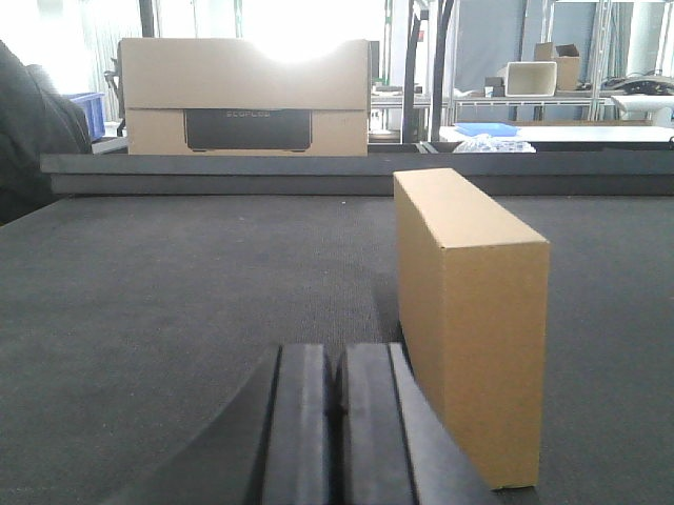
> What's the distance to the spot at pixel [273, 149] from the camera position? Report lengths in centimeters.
101 centimeters
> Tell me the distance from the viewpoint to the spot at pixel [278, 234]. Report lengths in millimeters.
777 millimeters
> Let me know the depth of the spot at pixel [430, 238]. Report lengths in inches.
12 inches
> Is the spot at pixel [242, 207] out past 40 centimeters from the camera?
yep
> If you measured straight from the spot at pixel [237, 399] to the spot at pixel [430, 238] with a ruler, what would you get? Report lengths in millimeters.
224 millimeters
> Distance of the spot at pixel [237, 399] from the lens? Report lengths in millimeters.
92 millimeters
